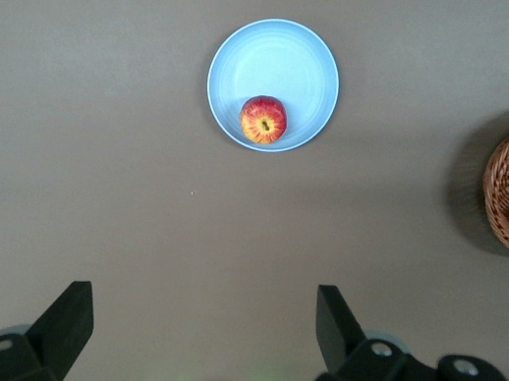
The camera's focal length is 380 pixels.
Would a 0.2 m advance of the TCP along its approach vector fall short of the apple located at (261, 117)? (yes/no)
yes
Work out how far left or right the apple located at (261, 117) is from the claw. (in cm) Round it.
right 6 cm
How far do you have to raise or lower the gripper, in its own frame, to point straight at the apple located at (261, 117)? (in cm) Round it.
up 9 cm
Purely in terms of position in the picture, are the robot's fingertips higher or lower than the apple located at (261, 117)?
lower
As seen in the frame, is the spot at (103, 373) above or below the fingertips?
below
